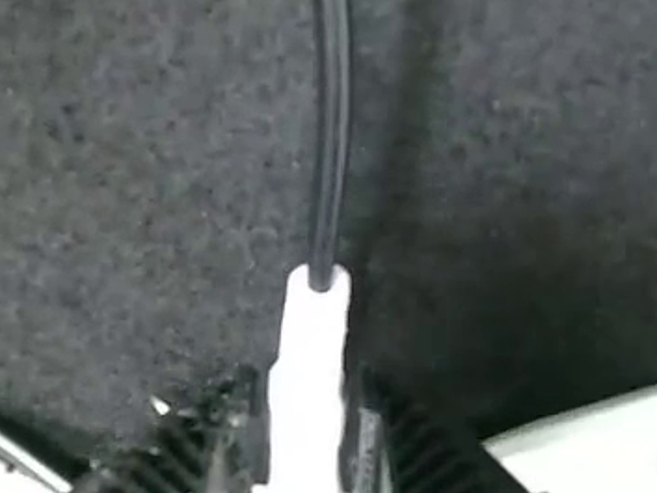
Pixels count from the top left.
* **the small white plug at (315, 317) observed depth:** 11.6 centimeters
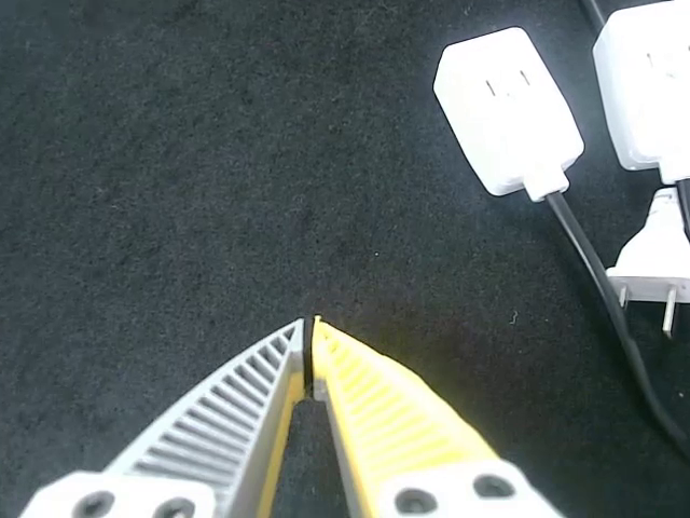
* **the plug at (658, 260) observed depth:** 14.6 centimeters
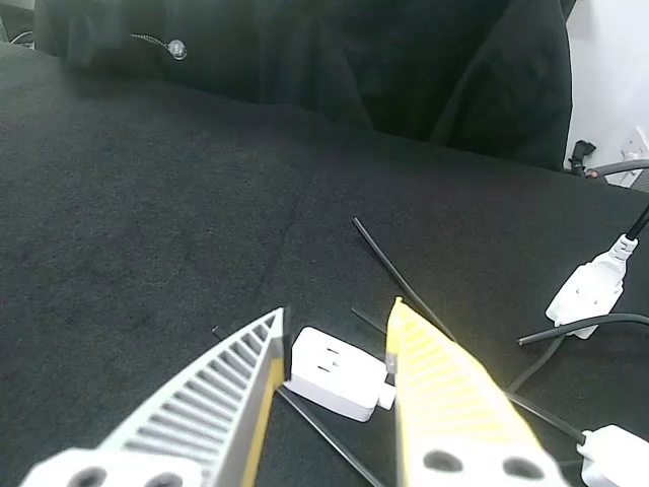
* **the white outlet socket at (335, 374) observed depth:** 22.6 centimeters
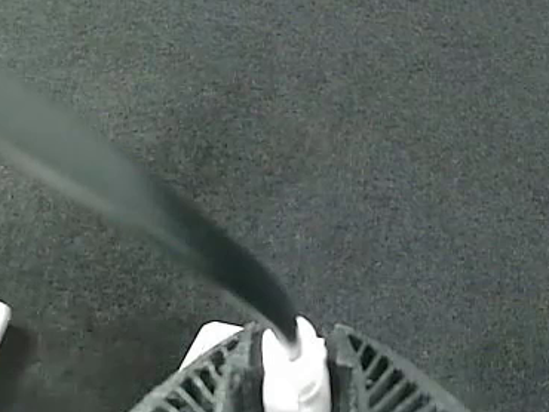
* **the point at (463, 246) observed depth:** 22.5 centimeters
